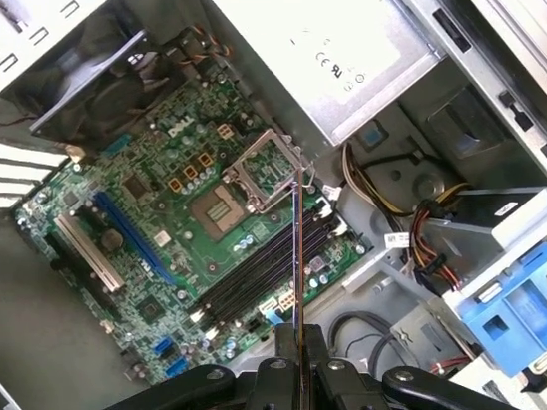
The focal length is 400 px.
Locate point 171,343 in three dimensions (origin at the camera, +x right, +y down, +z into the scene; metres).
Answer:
(-0.095, 0.130, 0.363)

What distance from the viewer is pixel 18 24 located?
373mm

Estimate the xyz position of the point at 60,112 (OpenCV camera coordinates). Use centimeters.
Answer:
(-12.6, -5.5, 23.1)

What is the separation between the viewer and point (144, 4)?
0.24 meters

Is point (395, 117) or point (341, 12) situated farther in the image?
point (395, 117)

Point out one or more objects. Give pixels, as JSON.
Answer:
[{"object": "ram", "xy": [297, 250]}]

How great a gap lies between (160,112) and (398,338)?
0.951 ft

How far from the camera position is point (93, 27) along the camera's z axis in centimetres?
22.6

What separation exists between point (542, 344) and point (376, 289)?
0.14m

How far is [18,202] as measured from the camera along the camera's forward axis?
37.2 cm

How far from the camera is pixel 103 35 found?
23.0cm

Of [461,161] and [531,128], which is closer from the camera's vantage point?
[531,128]

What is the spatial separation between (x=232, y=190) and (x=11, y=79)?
193 millimetres

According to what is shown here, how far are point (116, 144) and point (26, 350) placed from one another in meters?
0.19

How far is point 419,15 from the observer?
0.699 ft

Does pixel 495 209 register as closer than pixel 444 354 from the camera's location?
Yes

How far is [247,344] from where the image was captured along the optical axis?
1.209 ft

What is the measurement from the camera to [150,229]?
14.54 inches
